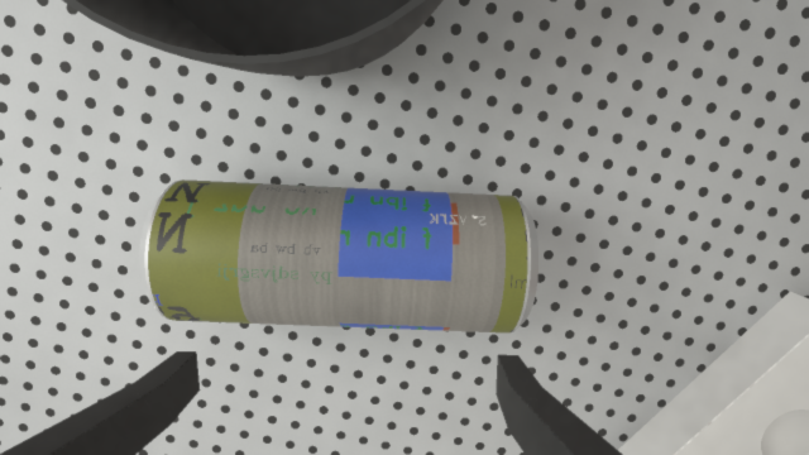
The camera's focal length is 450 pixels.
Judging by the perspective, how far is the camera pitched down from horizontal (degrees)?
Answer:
about 77 deg
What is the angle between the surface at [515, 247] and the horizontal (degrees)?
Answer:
about 28 deg
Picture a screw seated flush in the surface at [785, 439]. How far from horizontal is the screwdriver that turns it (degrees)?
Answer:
about 90 deg
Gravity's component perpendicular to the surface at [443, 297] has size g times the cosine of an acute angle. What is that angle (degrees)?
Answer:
about 12 deg
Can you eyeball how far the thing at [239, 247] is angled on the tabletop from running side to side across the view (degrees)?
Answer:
about 3 deg
